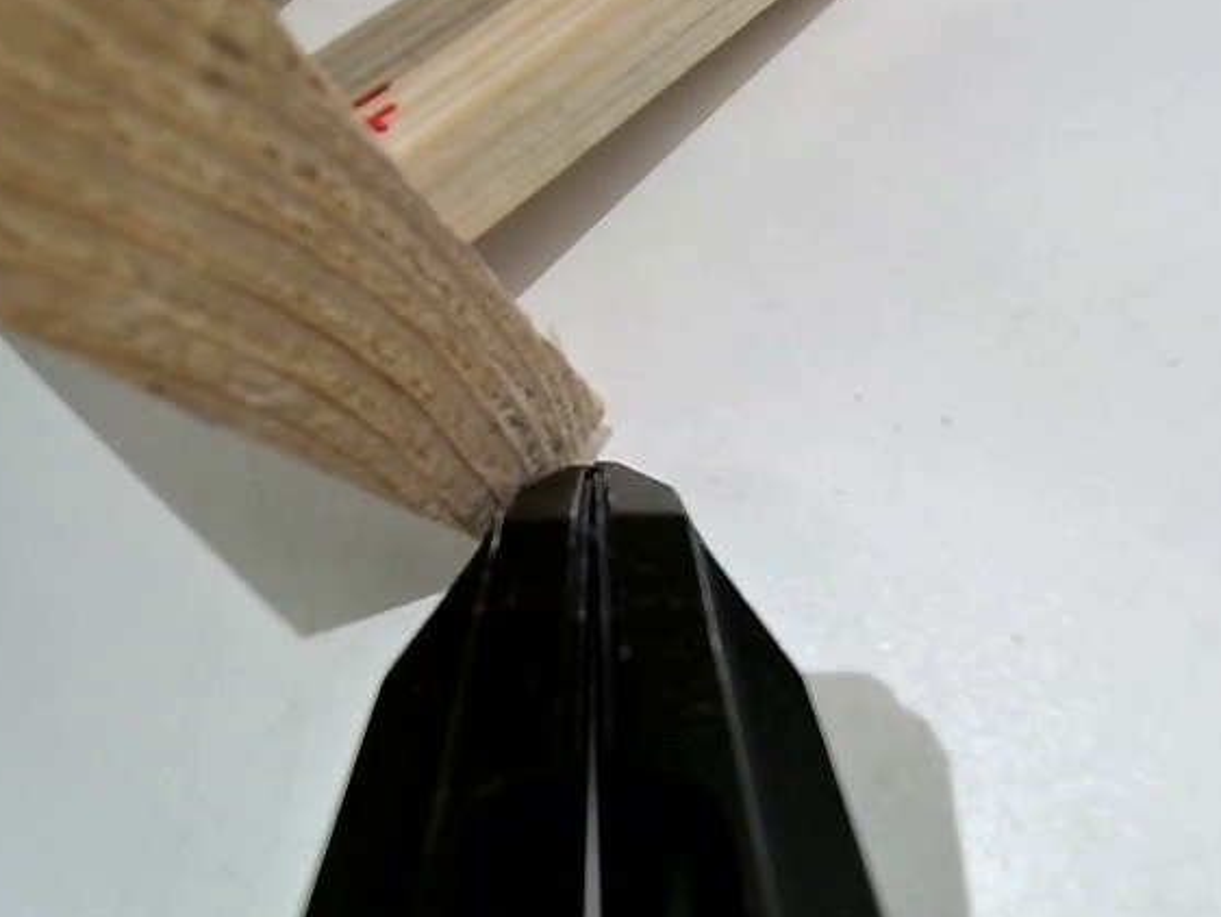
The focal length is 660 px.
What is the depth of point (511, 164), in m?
0.110
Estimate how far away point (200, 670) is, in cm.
10.8
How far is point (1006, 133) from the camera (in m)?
0.114
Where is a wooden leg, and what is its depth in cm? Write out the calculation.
Position in the image: (137, 179)
Edges: (143, 385), (296, 49)
Span in pixels = sqrt((296 - 143)**2 + (385 - 49)**2) = 369 px
Physical span ~ 3.5 cm
Depth = focal length * physical span / span in pixels = 660 * 3.5 / 369 = 6.3 cm
